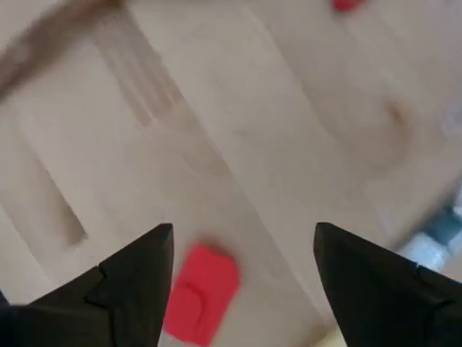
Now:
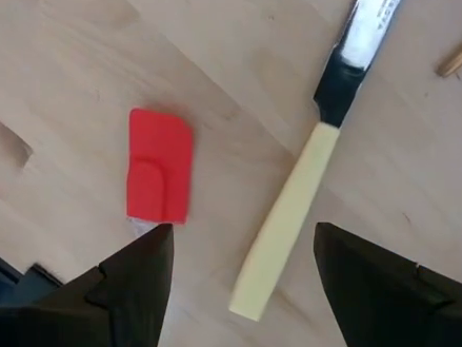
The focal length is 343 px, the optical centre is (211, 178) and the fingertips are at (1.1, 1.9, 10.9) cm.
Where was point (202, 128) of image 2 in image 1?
[249, 275]
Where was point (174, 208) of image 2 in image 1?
[201, 333]
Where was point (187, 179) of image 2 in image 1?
[222, 314]
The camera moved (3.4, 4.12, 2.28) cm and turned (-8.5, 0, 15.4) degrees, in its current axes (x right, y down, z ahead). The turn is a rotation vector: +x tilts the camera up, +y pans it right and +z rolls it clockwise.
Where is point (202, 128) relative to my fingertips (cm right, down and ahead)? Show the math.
Same point in image 1: (249, 275)
Lens distortion: small
Without the rotation = (249, 275) rotated by (8.5, 0, -15.4) degrees = (265, 209)
Parallax in y = 209 - 128 = 81 px
Pixels from centre = 209 - 178 = 31 px
Depth = (focal length * move down - pixels from centre * move ahead) / parallax = (343 * 4.12 - 31 * 2.28) / 81 = (1413.16 - 70.68) / 81 = 1342.48 / 81 = 16.6 cm
Right of the camera = (x - centre x) * depth / focal length = (202 - 211) * 16.6 / 343 = -0.4 cm
Down from the camera = (y - centre y) * depth / focal length = (128 - 178) * 16.6 / 343 = -2.4 cm
Offset = (right, down, depth) - fingertips = (-0.4, -2.4, 16.6) - (1.1, 1.9, 10.9) = (-1.5, -4.3, 5.7) cm
Would closing now pinch that exact spot? no
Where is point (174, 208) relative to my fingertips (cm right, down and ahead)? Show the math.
Same point in image 1: (201, 333)
Lens distortion: small
Without the rotation = (201, 333) rotated by (8.5, 0, -15.4) degrees = (234, 273)
Parallax in y = 273 - 208 = 65 px
Pixels from centre = 273 - 178 = 95 px
Depth = (focal length * move down - pixels from centre * move ahead) / parallax = (343 * 4.12 - 95 * 2.28) / 65 = (1413.16 - 216.6) / 65 = 1196.56 / 65 = 18.4 cm
Right of the camera = (x - centre x) * depth / focal length = (174 - 211) * 18.4 / 343 = -2.0 cm
Down from the camera = (y - centre y) * depth / focal length = (208 - 178) * 18.4 / 343 = 1.6 cm
Offset = (right, down, depth) - fingertips = (-2.0, 1.6, 18.4) - (1.1, 1.9, 10.9) = (-3.1, -0.3, 7.5) cm
Would closing now pinch that exact spot? no
